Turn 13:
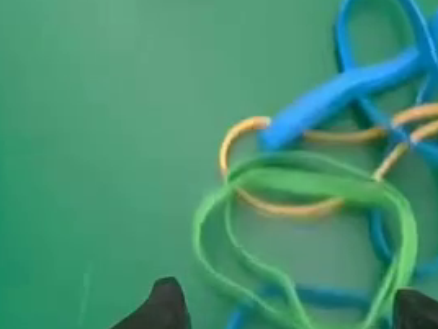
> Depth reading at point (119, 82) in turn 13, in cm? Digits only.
19.3
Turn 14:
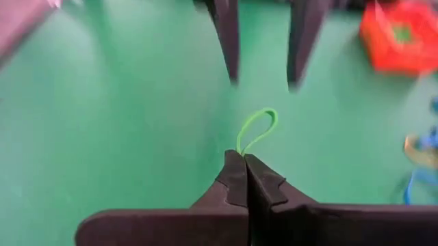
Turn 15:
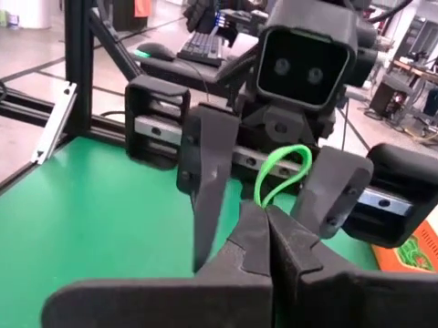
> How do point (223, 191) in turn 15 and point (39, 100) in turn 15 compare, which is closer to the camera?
point (223, 191) in turn 15
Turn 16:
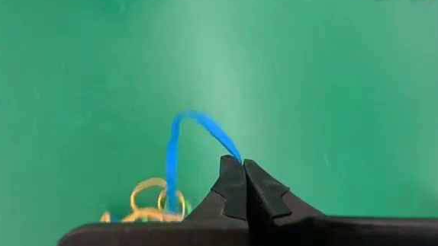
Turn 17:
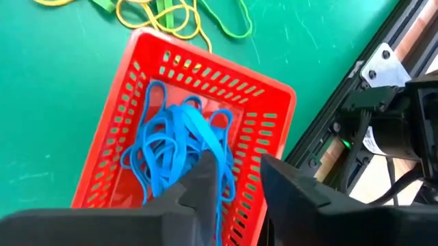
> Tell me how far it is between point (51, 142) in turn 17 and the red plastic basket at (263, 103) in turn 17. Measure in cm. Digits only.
15.6
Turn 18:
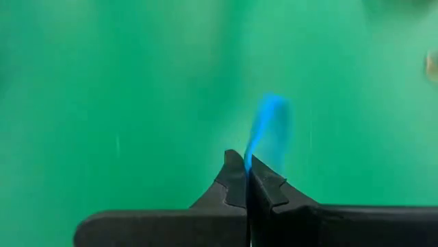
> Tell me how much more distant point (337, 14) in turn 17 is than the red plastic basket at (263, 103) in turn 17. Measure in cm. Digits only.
6.2
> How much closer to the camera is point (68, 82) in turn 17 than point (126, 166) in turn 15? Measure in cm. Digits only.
37.5
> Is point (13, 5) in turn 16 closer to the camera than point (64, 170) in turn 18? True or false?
False.
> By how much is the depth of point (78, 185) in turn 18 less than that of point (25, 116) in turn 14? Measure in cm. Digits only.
6.1
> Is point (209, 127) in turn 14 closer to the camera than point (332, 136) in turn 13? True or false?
False.
